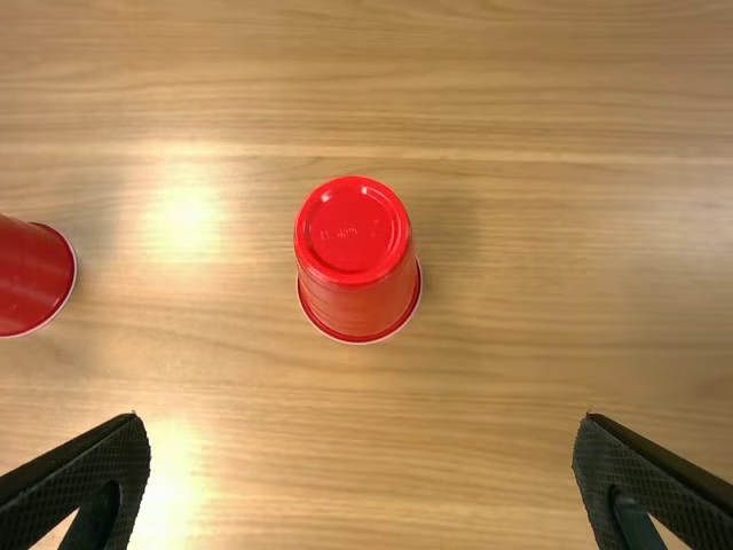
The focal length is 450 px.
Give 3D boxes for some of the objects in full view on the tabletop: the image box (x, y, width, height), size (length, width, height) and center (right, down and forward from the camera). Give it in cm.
- red plastic cup: [294, 175, 127, 169], [7.7, 7.6, 11.3], [-0.6, 0.3, 28.9] cm

